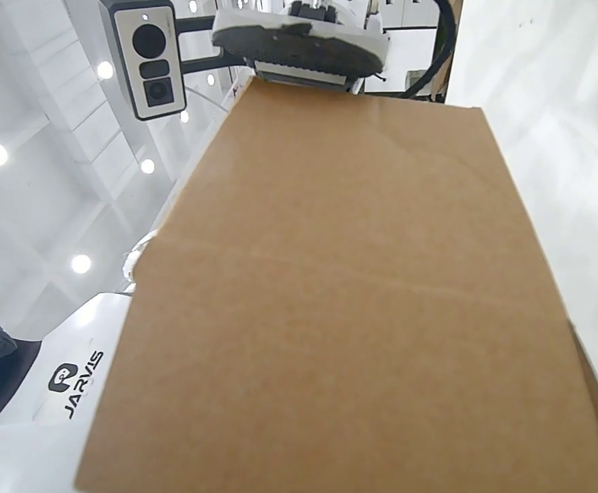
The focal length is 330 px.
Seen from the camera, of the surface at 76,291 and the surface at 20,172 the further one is the surface at 76,291.
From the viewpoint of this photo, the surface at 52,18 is 347 cm away.
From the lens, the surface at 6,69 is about 333 cm away.
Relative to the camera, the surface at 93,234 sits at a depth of 434 cm.
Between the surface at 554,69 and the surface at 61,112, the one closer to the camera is the surface at 554,69.
